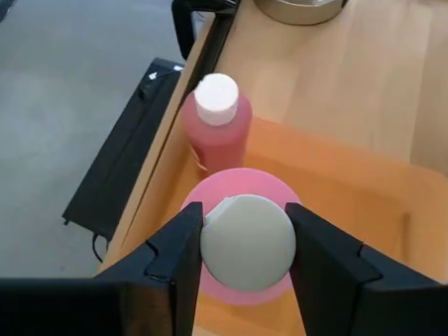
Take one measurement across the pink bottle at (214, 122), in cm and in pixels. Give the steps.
Real size: about 4.8 cm
Opposite edges: (186, 130), (252, 113)
Apparent size = sqrt((252 - 186)^2 + (130 - 113)^2) = 68 px
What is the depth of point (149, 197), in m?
0.316
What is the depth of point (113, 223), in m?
0.700
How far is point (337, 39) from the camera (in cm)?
40.3
